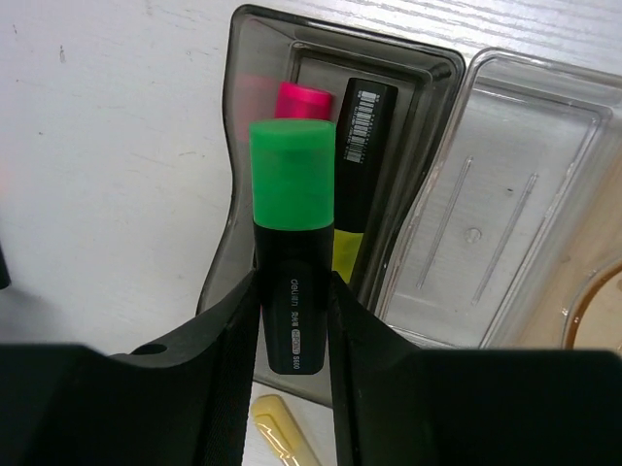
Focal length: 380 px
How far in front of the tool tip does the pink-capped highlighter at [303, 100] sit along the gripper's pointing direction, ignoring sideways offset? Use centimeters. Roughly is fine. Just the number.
8

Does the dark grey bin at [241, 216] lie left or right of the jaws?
left

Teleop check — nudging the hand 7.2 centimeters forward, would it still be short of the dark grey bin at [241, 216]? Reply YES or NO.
NO

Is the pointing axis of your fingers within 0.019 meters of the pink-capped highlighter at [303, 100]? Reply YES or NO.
NO

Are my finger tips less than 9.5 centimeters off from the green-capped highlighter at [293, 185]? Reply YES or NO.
YES

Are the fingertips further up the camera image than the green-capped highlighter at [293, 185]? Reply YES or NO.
NO

